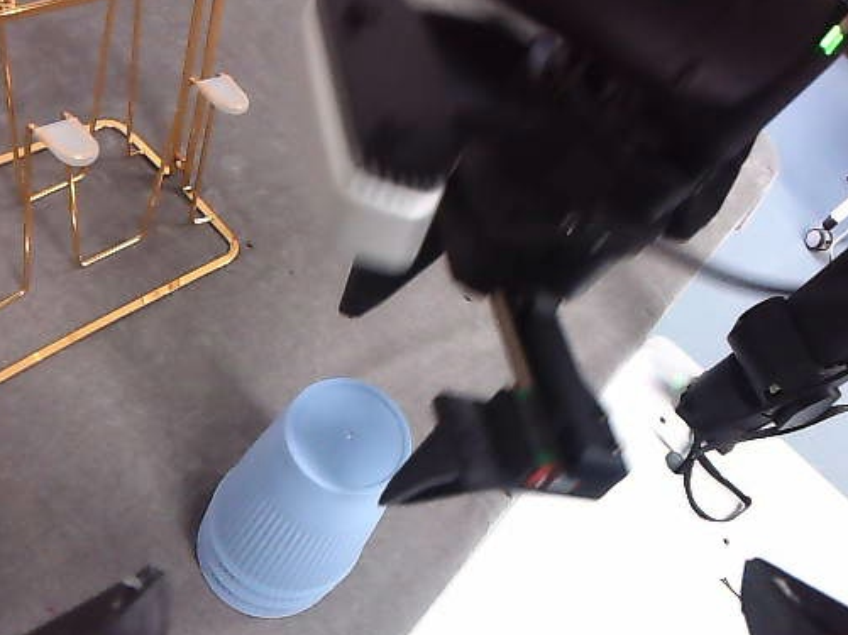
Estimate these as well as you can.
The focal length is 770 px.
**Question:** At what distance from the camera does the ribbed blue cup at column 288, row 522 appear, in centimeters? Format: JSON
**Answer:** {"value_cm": 34.8}

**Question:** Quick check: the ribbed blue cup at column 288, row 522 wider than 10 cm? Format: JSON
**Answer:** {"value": false}

